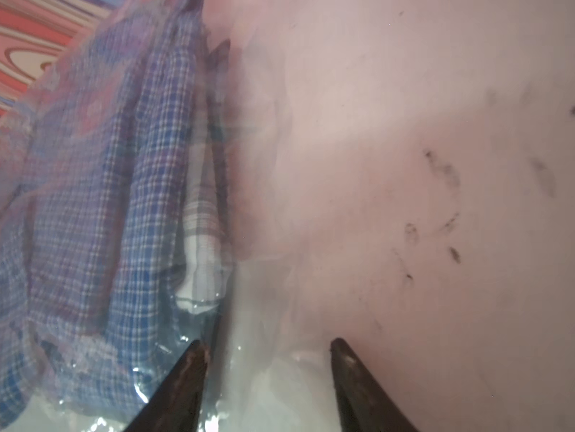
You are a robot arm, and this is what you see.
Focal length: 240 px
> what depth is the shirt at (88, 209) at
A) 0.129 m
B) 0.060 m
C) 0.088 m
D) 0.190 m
A) 0.129 m
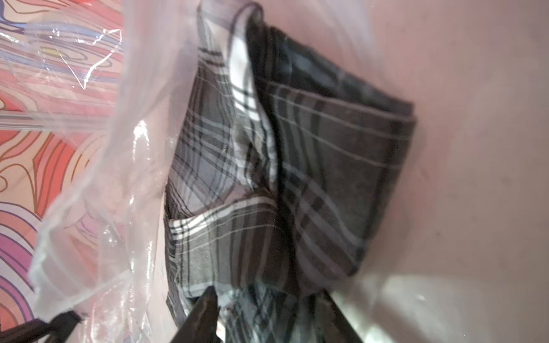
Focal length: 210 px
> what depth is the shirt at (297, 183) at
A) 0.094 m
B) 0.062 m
A) 0.094 m
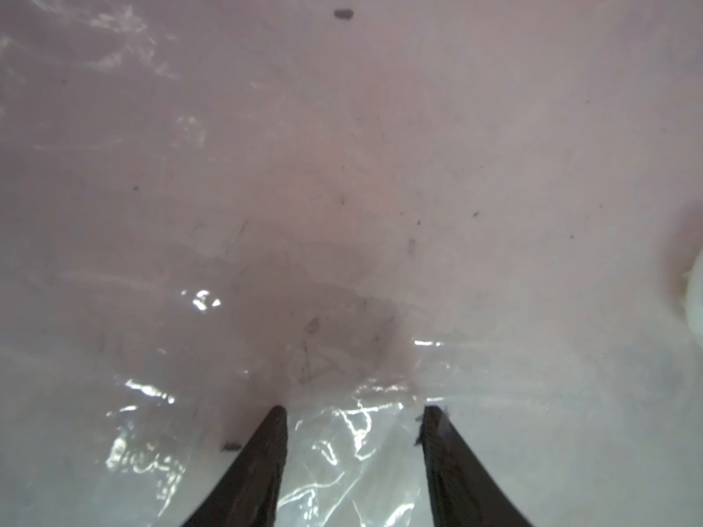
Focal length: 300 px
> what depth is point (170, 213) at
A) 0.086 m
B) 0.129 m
A) 0.086 m
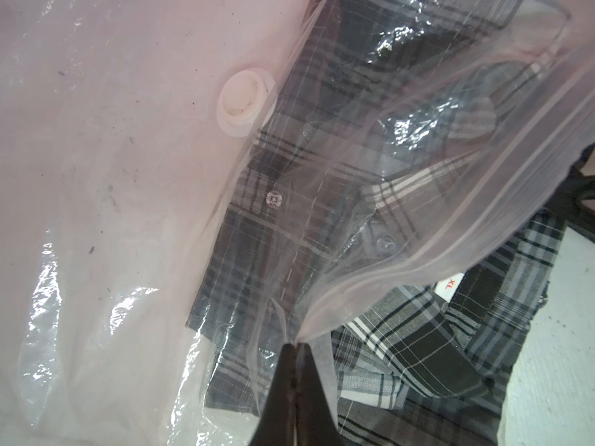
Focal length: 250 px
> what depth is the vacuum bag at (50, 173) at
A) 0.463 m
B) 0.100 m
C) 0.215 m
C) 0.215 m
